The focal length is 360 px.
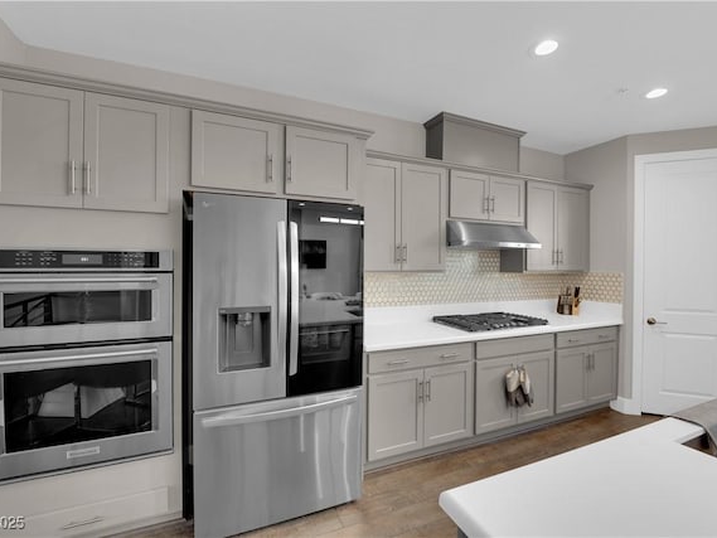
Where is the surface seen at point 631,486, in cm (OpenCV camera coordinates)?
(62, 49, 81)

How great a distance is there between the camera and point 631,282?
11.3 ft

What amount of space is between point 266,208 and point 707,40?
2.67m

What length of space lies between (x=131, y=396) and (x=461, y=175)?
9.19 ft

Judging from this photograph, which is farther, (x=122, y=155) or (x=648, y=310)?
(x=648, y=310)

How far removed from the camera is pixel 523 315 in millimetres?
3571

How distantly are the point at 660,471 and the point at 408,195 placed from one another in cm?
228

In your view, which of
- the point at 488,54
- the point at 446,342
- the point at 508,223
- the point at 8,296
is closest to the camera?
the point at 8,296

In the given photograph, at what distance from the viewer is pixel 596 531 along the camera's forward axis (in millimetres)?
671

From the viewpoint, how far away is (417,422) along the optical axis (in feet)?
8.36

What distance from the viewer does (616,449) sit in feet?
3.23

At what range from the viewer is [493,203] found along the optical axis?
3.22 meters

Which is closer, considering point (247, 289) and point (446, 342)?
point (247, 289)

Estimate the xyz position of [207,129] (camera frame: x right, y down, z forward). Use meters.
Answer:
(-0.82, -0.76, 1.93)

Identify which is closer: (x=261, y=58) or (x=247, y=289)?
(x=247, y=289)

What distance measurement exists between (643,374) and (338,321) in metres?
3.26

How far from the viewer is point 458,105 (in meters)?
2.90

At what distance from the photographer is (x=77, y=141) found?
1.69 metres

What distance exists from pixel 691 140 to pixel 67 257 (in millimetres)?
4806

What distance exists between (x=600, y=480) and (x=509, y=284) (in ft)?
10.2

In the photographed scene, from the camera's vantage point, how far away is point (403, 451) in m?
2.51

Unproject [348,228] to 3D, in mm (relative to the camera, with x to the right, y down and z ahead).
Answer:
(-60, -239, 2115)

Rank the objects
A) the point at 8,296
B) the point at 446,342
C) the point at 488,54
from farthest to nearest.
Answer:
the point at 446,342, the point at 488,54, the point at 8,296
